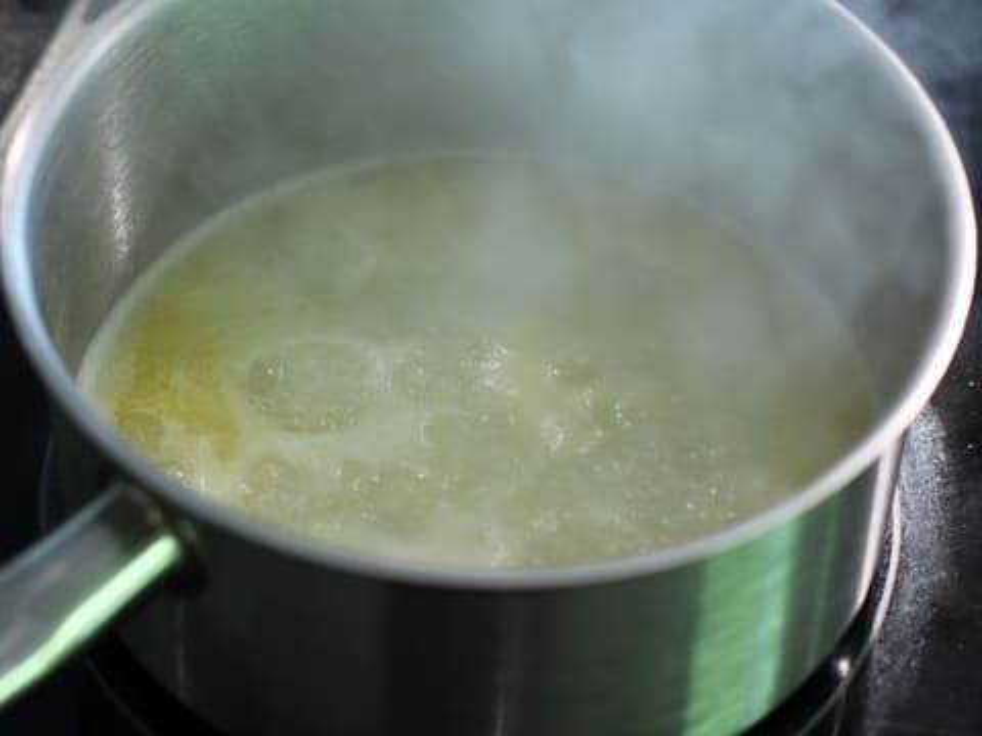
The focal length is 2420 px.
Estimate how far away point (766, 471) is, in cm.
45.7
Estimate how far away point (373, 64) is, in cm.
50.4
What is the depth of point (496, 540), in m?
0.434
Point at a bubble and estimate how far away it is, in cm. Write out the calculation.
Location: (309, 385)
Edge pixels: (244, 385), (367, 387)
Span in pixels = √((367 - 244)² + (387 - 385)²) = 123 px
Real span ≈ 2.4 cm
Depth = focal length · real span / span in pixels = 2420 · 2.4 / 123 = 47.2 cm
